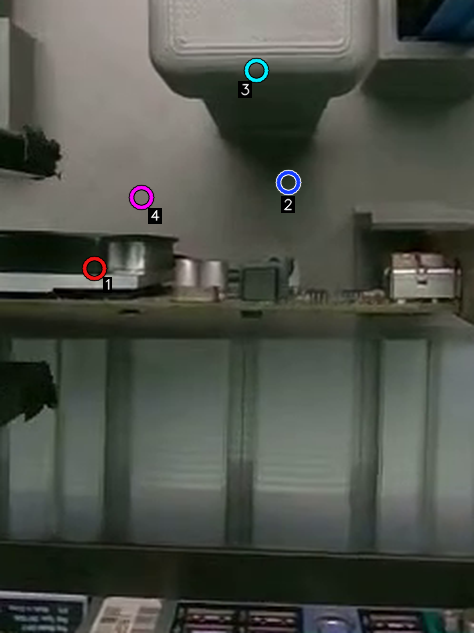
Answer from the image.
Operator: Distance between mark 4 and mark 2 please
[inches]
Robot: 1.8 inches
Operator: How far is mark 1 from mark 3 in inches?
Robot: 3.1 inches
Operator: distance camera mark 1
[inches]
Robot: 6.3 inches
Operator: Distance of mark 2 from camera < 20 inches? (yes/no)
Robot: yes
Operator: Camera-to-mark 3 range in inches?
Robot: 3.6 inches
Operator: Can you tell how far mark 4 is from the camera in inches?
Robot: 9.3 inches
